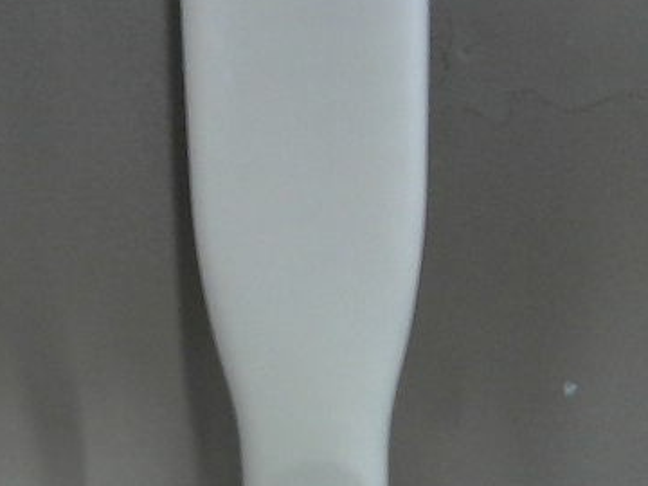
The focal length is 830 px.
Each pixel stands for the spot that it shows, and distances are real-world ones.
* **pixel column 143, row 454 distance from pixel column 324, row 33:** 10.3 cm.
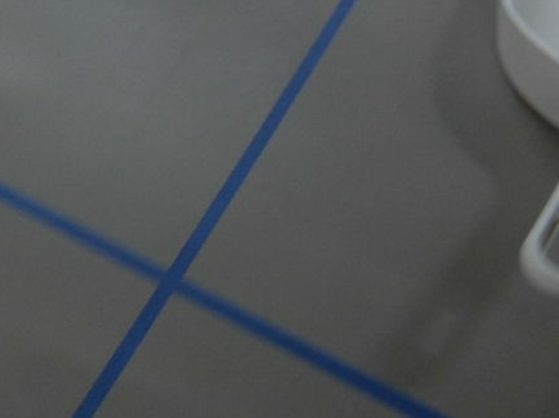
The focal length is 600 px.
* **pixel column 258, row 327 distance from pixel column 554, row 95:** 22.6 cm.
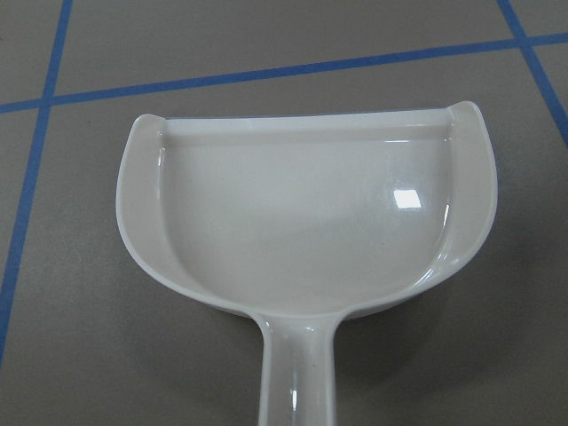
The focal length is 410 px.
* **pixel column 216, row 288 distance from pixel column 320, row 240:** 7.1 cm.
